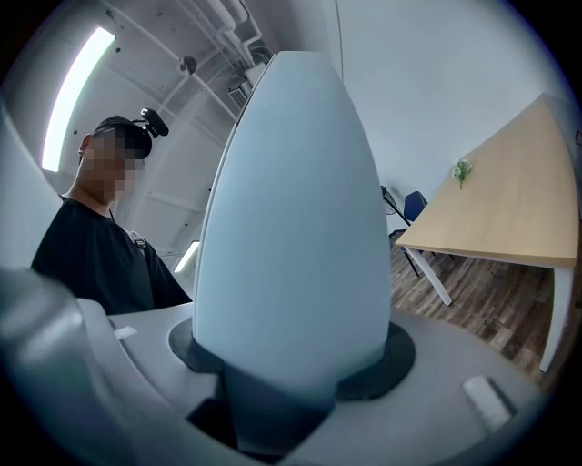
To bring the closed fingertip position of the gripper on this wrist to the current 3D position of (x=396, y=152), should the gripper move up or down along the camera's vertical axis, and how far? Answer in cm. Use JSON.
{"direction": "up", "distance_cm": 110.3}

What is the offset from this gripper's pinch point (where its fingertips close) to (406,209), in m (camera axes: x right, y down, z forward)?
(1.545, -0.334, 1.396)

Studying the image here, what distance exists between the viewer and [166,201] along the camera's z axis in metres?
2.452

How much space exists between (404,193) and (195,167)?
13.504 ft

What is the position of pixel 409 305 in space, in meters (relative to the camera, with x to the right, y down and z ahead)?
(1.442, 0.900, 1.229)

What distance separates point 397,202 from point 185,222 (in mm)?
5178

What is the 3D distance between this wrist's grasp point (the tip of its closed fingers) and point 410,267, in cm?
256.8

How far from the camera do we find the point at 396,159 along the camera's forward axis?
1506 millimetres

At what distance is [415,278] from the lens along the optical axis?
1459mm

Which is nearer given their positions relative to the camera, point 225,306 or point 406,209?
point 225,306

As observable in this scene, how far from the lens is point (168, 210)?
269.3 centimetres

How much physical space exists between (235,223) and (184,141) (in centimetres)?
319.8

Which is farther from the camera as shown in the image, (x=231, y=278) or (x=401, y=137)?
(x=401, y=137)

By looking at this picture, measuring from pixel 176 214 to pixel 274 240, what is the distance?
4159mm

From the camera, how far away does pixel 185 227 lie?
3.494 metres

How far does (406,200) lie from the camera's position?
4.823ft

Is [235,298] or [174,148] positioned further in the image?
[174,148]

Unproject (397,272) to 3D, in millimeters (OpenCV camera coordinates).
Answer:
(1886, 732, 2001)

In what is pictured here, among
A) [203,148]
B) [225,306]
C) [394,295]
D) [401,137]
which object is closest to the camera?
[225,306]

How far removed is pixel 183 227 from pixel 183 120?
2849 mm

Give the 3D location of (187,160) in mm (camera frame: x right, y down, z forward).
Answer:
(-2124, -1456, 2275)

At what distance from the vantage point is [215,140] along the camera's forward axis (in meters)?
2.401

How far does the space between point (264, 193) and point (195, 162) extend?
3.447 meters

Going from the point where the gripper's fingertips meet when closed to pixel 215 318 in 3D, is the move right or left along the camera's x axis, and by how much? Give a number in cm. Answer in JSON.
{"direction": "left", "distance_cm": 2.8}

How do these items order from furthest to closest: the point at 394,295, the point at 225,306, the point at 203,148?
the point at 203,148 → the point at 394,295 → the point at 225,306

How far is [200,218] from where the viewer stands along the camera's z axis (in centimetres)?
371.4

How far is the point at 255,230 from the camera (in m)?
0.060
